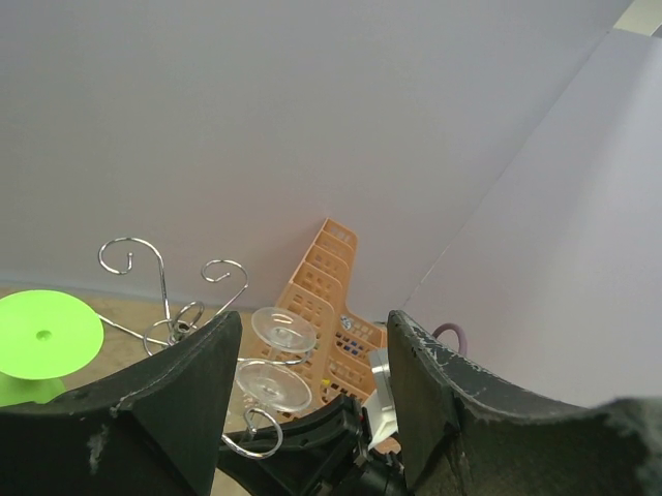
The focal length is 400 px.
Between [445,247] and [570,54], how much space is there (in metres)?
0.537

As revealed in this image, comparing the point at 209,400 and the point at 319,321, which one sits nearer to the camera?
the point at 209,400

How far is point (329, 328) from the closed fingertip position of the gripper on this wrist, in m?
0.492

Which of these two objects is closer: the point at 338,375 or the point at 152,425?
the point at 152,425

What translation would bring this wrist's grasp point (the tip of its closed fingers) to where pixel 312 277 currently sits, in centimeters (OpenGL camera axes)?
(-3.2, -1.9, -53.9)

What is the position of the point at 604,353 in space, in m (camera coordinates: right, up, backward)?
(0.518, -0.198, -0.769)

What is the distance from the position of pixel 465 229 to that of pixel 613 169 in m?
0.368

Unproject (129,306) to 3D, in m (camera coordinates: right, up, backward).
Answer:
(-0.404, -0.107, -0.782)

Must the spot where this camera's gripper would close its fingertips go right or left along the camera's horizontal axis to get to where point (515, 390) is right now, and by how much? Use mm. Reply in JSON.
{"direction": "right", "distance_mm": 44}

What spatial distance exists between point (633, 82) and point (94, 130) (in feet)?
3.335

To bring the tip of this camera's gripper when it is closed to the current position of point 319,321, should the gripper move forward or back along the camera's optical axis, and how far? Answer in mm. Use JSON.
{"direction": "forward", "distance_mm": 483}

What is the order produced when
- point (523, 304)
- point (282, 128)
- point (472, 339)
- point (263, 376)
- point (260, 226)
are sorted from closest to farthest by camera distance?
point (263, 376), point (282, 128), point (260, 226), point (523, 304), point (472, 339)

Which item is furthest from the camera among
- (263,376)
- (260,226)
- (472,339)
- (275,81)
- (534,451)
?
(472,339)

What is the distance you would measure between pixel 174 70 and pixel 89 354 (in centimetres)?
48.6

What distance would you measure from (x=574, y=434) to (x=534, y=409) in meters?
0.023

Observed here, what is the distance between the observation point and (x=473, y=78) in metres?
0.823

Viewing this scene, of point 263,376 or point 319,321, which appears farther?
point 319,321

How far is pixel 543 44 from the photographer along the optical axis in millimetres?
837

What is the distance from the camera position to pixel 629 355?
0.737 m

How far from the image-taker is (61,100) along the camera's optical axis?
1.911ft

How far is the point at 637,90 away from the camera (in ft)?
2.641

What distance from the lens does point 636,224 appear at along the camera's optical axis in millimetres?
771

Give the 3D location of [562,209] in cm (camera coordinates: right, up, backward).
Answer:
(50.4, 9.4, -89.0)

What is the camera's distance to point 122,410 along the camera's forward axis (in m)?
0.063

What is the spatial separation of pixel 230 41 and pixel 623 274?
825 millimetres

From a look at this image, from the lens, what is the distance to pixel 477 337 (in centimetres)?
99.6

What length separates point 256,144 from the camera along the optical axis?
736 mm
